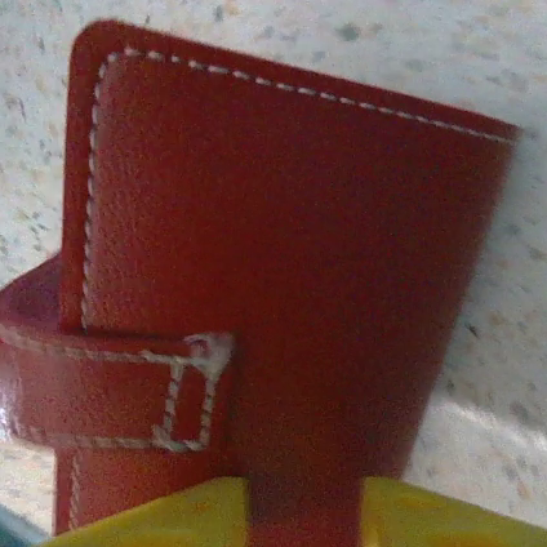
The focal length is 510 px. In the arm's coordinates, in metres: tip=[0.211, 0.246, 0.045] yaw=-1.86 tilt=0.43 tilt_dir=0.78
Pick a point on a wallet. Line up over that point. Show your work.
Wallet: pixel (240, 315)
Where the gripper would land: (306, 497)
Offset right in the image ≈ -0.006 m
Offset up in the image ≈ 0.038 m
Image right, in the arm's axes = (cos(yaw), sin(yaw)) = (cos(-1.86), sin(-1.86)) = (-0.285, -0.958)
Image up, in the arm's axes = (-sin(yaw), cos(yaw)) = (0.958, -0.285)
Move = offset right × image right + offset up × image up = -0.006 × (-0.285, -0.958) + 0.038 × (0.958, -0.285) = (0.038, -0.005) m
Goal = tip + move = (0.211, 0.246) + (0.038, -0.005) = (0.249, 0.241) m
Length of the move = √(0.038² + (-0.005)²) = 0.038 m
Already lined up (within 0.02 m)? 0.038 ≥ 0.02, so no
